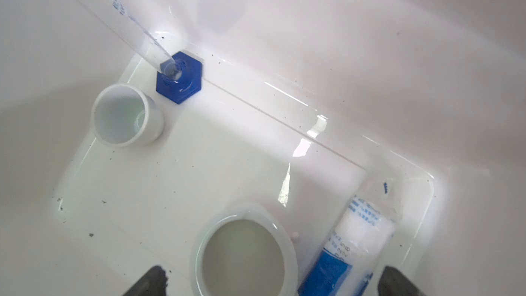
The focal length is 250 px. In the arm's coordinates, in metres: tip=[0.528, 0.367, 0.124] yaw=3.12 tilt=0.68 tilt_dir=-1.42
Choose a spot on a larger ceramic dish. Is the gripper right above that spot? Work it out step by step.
Larger ceramic dish: at (244, 269)
Going straight down, the gripper lands at: (281, 241)
Gap right in the picture ~ -0.027 m
Gap up in the picture ~ -0.020 m
Picture right, in the arm's axes = (cos(yaw), sin(yaw)) = (cos(3.12), sin(3.12)) = (-1.000, 0.022)
Picture up, in the arm's axes = (-sin(yaw), cos(yaw)) = (-0.022, -1.000)
Move = gap right * picture right + gap up * picture up = -0.027 * (-1.000, 0.022) + (-0.020) * (-0.022, -1.000) = (0.027, 0.019) m
New position = tip + move = (0.528, 0.367) + (0.027, 0.019) = (0.555, 0.386) m
Length of the move = sqrt(0.027**2 + 0.019**2) = 0.033 m
Lined up (within 0.02 m)? 0.033 >= 0.02, so no
